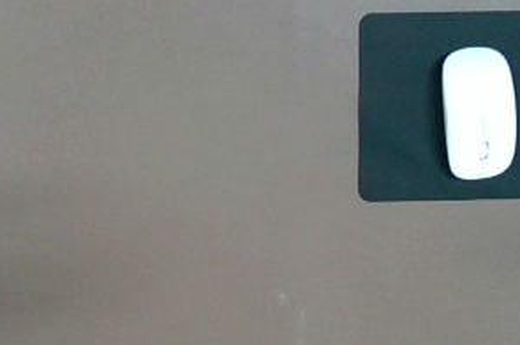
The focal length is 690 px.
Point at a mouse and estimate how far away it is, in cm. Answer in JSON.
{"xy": [480, 113], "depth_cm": 56.0}
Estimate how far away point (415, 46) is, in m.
0.579
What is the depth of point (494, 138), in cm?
56.3
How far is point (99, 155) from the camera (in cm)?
58.9
